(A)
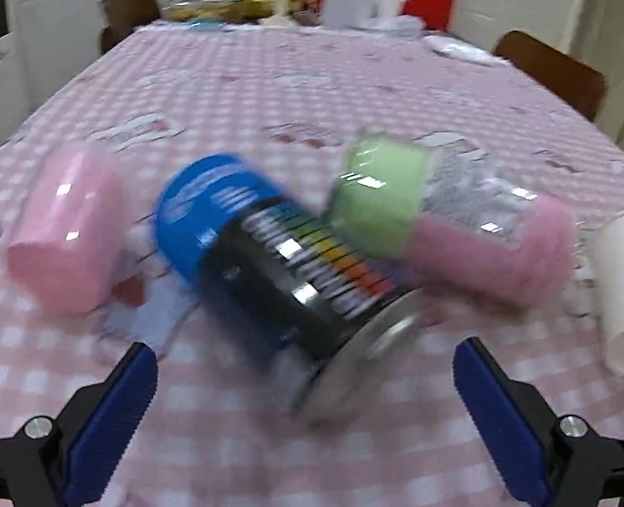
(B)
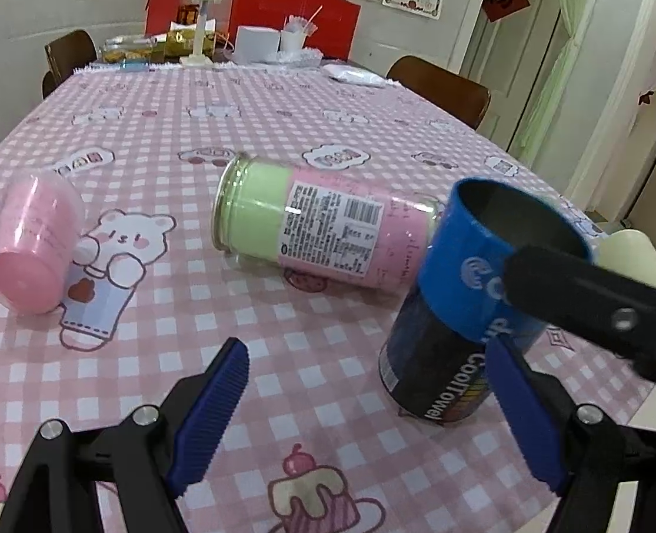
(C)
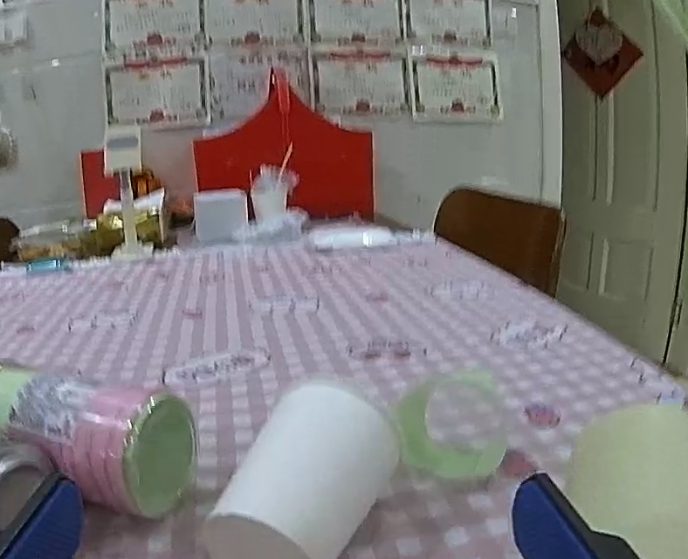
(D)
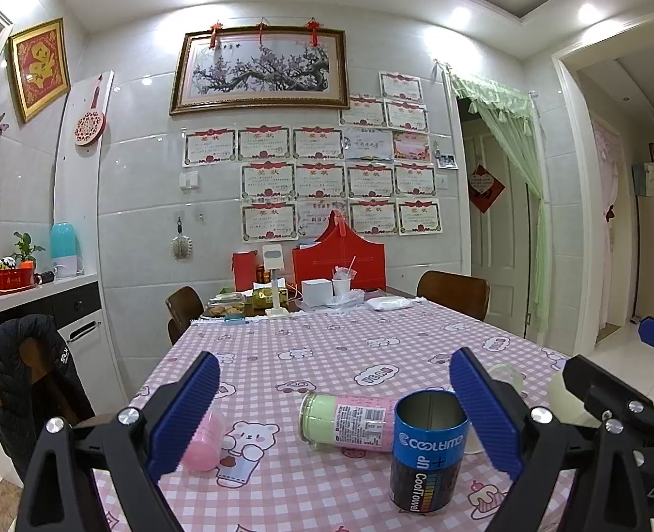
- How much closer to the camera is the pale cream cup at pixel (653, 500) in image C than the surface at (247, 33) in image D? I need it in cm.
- 112 cm
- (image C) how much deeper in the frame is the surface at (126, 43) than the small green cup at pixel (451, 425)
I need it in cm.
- ~88 cm
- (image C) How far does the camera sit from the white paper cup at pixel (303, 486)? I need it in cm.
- ~20 cm
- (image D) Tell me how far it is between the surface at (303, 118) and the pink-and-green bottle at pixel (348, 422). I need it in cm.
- ~146 cm
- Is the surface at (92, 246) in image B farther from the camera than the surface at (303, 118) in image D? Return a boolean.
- False
